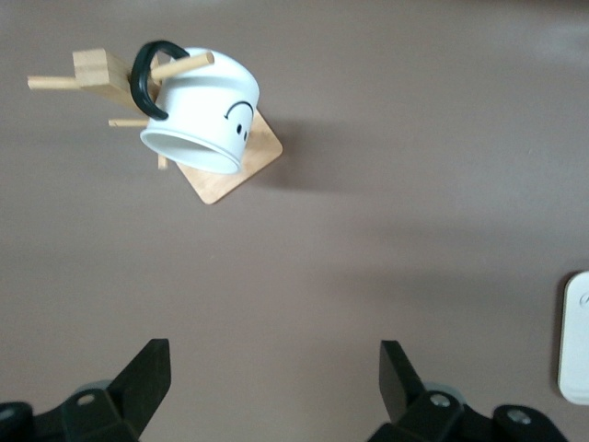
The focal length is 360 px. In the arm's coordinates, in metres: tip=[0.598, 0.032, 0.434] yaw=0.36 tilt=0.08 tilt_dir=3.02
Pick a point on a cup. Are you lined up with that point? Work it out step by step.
Cup: pixel (207, 110)
Spot straight below the gripper: (310, 248)
Gap right in the picture ≈ -0.070 m
Gap up in the picture ≈ 0.150 m
Picture right, in the arm's axes = (cos(yaw), sin(yaw)) = (cos(0.36), sin(0.36)) = (0.936, 0.352)
Picture up, in the arm's axes = (-sin(yaw), cos(yaw)) = (-0.352, 0.936)
Move = gap right · picture right + gap up · picture up = -0.070 · (0.936, 0.352) + 0.150 · (-0.352, 0.936) = (-0.118, 0.116) m
New position = tip + move = (0.598, 0.032) + (-0.118, 0.116) = (0.480, 0.148) m
Length of the move = √((-0.118)² + 0.116²) = 0.165 m
Lined up (within 0.02 m)? 0.165 ≥ 0.02, so no
